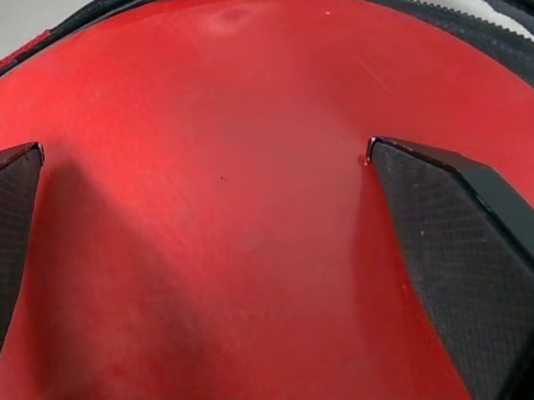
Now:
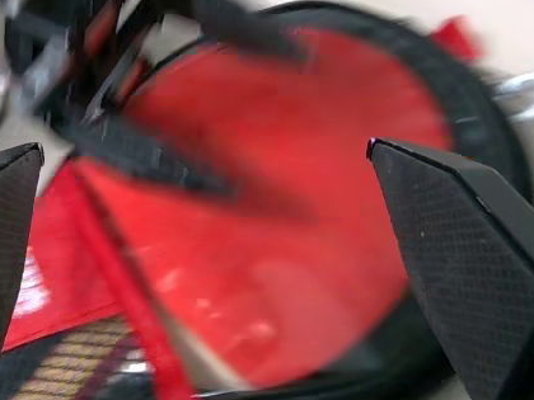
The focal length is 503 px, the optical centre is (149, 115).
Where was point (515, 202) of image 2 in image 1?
on the gripper
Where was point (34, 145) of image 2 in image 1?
on the gripper
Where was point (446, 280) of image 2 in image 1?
on the gripper
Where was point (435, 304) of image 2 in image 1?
on the gripper
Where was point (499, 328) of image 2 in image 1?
on the gripper
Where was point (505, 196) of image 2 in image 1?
on the gripper
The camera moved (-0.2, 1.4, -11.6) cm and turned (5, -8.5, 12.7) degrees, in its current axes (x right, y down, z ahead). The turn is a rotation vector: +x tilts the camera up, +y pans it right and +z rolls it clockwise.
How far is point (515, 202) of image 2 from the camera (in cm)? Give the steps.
Same point in image 1: it moves with the camera, so can't triangulate
Depth by eye ≈ 7.0 cm
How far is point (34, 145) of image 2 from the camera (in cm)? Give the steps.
Same point in image 1: it moves with the camera, so can't triangulate
Depth by eye ≈ 10.1 cm
